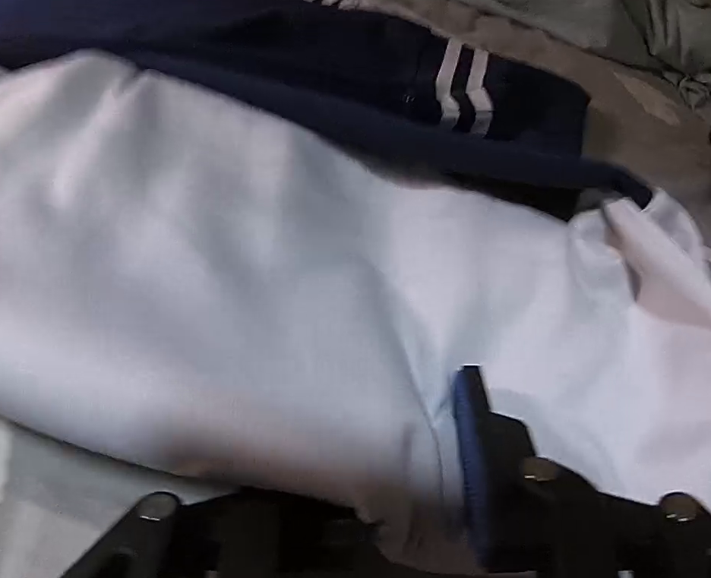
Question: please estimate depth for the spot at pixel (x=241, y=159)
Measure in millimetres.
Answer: 159

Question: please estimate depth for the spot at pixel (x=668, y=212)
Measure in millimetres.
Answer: 151

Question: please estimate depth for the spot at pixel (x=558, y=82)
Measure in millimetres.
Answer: 307

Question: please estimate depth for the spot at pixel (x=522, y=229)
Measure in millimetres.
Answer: 162

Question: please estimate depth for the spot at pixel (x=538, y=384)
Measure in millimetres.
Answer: 127

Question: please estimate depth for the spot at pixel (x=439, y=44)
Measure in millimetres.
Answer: 287

